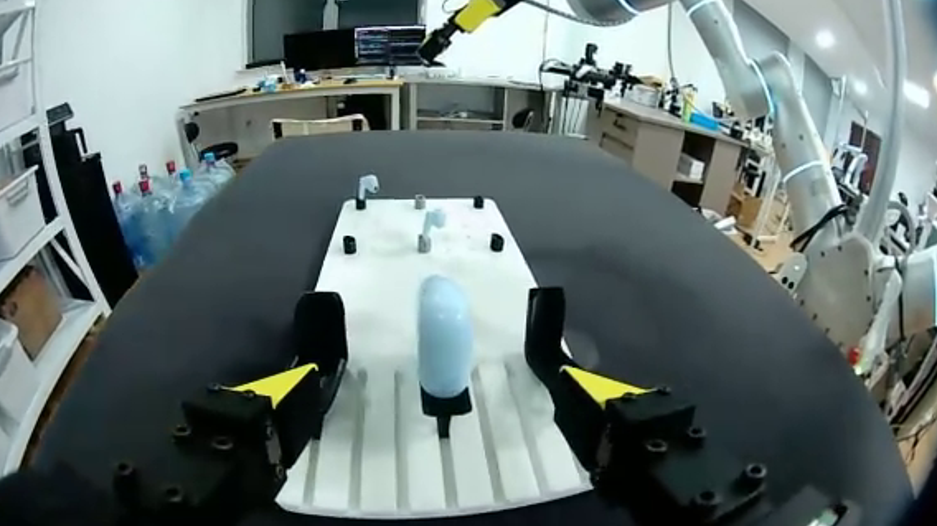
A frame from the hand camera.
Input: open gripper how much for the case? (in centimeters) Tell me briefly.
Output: Close to 2.2 cm.
